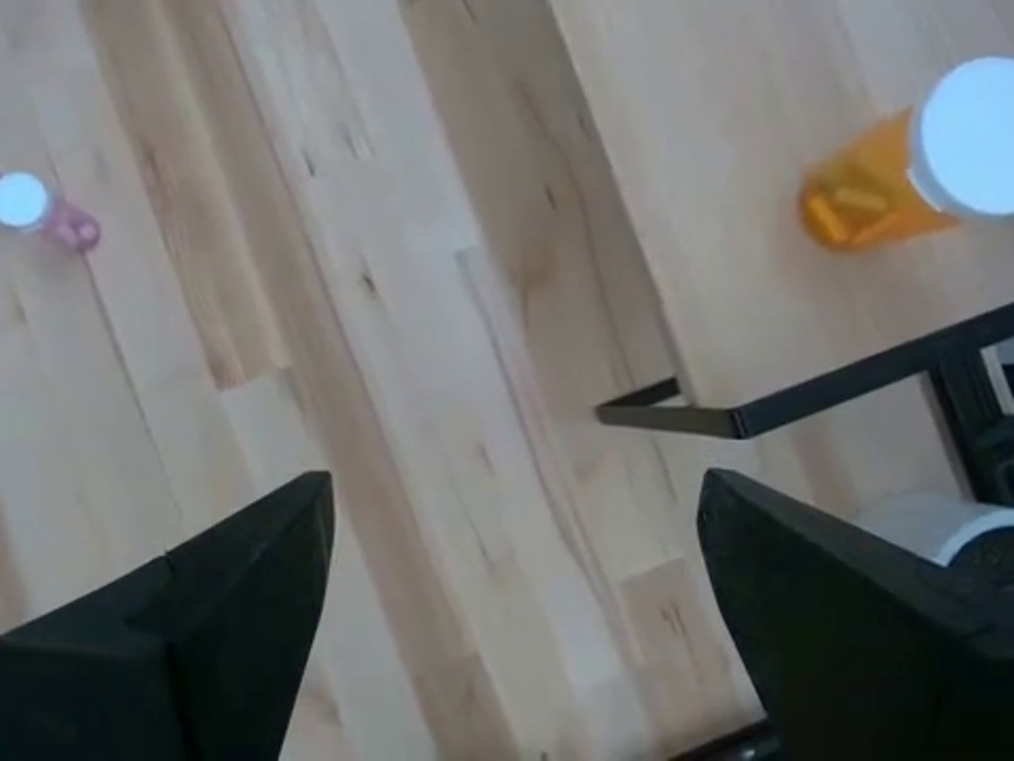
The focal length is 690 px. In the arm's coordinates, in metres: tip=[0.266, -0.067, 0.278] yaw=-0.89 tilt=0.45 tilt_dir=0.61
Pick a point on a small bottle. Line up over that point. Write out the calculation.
Small bottle: at (32, 210)
Going straight down, the gripper lands at: (455, 462)
Error right in the picture ≈ -0.207 m
Error up in the picture ≈ 0.120 m
Picture right, in the arm's axes = (cos(yaw), sin(yaw)) = (cos(-0.89), sin(-0.89)) = (0.629, -0.777)
Picture up, in the arm's axes = (-sin(yaw), cos(yaw)) = (0.777, 0.629)
Move = error right × picture right + error up × picture up = -0.207 × (0.629, -0.777) + 0.120 × (0.777, 0.629) = (-0.037, 0.236) m
Goal = tip + move = (0.266, -0.067) + (-0.037, 0.236) = (0.229, 0.169) m
Distance to move = √((-0.037)² + 0.236²) = 0.239 m
Lined up before moving (within 0.02 m)? 0.239 ≥ 0.02, so no
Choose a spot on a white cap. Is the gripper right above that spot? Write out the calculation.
White cap: at (989, 134)
Going straight down, the gripper lands at: (455, 462)
Error right in the picture ≈ 0.144 m
Error up in the picture ≈ 0.097 m
Picture right, in the arm's axes = (cos(yaw), sin(yaw)) = (cos(-0.89), sin(-0.89)) = (0.629, -0.777)
Picture up, in the arm's axes = (-sin(yaw), cos(yaw)) = (0.777, 0.629)
Move = error right × picture right + error up × picture up = 0.144 × (0.629, -0.777) + 0.097 × (0.777, 0.629) = (0.166, -0.051) m
Goal = tip + move = (0.266, -0.067) + (0.166, -0.051) = (0.432, -0.118) m
Distance to move = √(0.166² + (-0.051)²) = 0.174 m
Lined up (within 0.02 m)? 0.174 ≥ 0.02, so no
